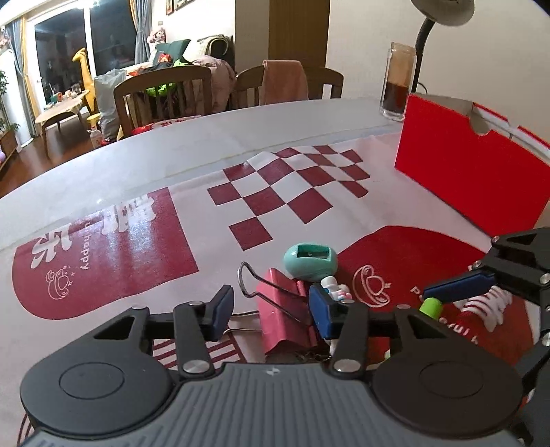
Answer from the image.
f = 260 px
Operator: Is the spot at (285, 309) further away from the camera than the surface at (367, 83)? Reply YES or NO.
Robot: NO
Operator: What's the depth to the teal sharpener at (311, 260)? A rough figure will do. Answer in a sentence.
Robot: The estimated depth of the teal sharpener at (311, 260) from the camera is 173 mm.
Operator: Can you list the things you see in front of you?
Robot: I see a table with a red and white pattern, a pinkish block-like object, a rounded teal object, a green object, a red box, a glass jar, a lamp, wooden chairs and black gripper parts.
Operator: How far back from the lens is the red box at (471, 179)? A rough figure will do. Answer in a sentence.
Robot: In this image, the depth of the red box at (471, 179) is roughly 216 mm.
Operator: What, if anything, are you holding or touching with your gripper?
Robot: A reddish-pink block-like object with dark wire loops appears to be at my gripper's fingers.
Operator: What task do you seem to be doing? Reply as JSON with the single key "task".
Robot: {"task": "handling small objects on a table"}
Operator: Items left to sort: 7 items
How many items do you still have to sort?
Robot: I still have 7 items to sort.
